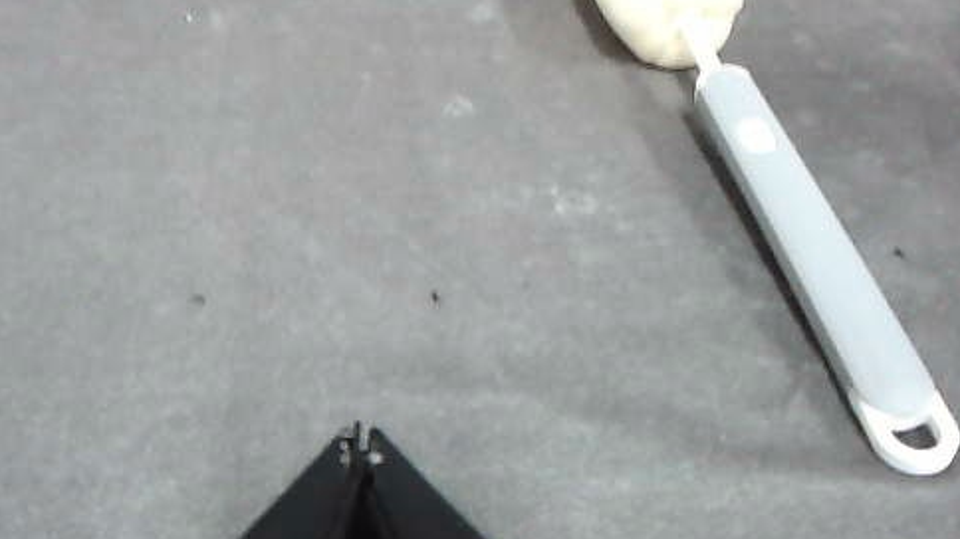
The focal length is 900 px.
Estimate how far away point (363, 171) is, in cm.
32.3
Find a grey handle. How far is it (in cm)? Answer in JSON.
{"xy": [871, 355], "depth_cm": 23.3}
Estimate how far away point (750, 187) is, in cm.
28.8
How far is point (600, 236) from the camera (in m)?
0.292
